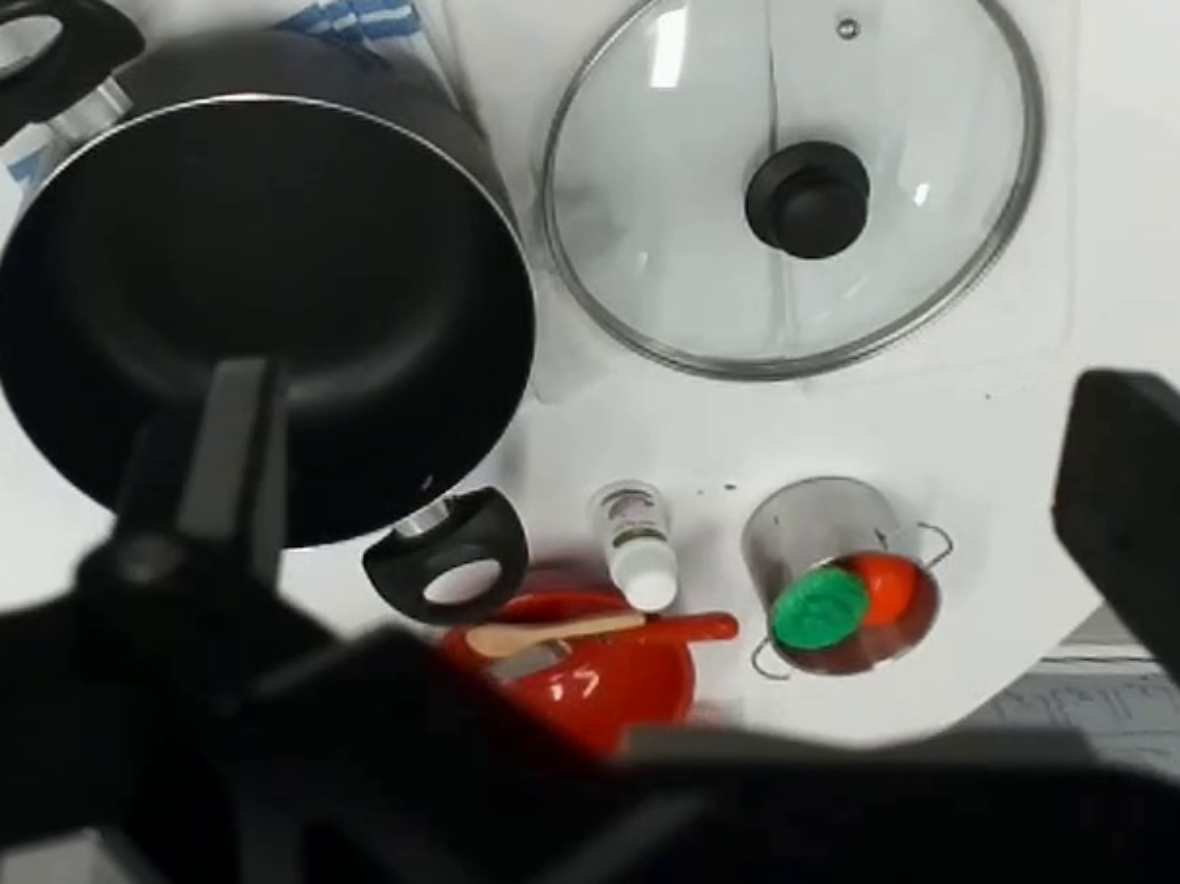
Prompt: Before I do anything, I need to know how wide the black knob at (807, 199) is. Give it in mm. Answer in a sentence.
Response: The breadth of the black knob at (807, 199) is about 58 millimetres.

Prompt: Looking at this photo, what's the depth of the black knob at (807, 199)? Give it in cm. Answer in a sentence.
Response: The distance between the lens and the black knob at (807, 199) is 68.5 centimetres.

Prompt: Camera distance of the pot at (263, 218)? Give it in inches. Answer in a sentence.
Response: From the lens, the pot at (263, 218) is about 28.6 inches away.

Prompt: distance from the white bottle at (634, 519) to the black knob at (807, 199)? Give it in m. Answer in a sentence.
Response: The Euclidean distance from the white bottle at (634, 519) to the black knob at (807, 199) measures 0.229 metres.

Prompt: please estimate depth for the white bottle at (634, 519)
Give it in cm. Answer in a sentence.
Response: The white bottle at (634, 519) appears at a camera distance of 81.5 centimetres.

